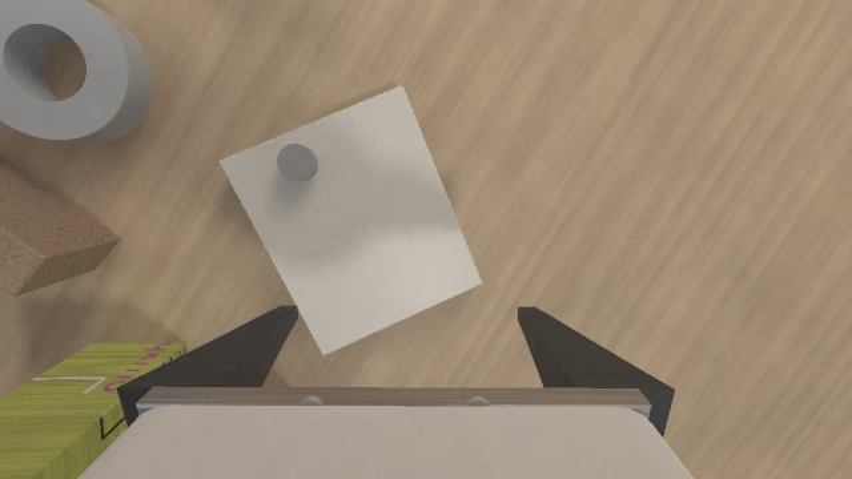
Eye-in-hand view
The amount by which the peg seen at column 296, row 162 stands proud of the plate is 1.0 centimetres.
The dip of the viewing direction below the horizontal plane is 77°.
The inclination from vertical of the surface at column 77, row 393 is 0°.
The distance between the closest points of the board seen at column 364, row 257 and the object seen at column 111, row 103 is 4.6 centimetres.
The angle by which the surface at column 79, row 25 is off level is 0°.
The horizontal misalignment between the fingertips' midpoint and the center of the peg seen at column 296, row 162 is 7.3 centimetres.
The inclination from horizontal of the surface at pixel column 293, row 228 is 0°.
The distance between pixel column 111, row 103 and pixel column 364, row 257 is 13.5 centimetres.
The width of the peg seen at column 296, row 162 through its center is 1.7 centimetres.
